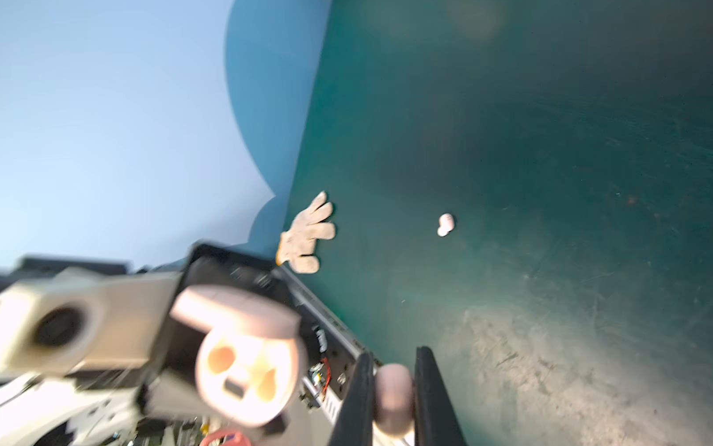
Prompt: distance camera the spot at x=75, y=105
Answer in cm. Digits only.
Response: 55.7

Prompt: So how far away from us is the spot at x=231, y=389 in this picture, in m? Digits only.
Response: 0.154

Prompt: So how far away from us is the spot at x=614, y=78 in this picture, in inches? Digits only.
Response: 9.8

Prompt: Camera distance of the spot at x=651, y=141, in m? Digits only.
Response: 0.226

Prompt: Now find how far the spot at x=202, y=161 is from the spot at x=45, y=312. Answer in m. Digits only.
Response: 0.616

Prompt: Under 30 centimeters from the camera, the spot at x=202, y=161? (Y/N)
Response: N

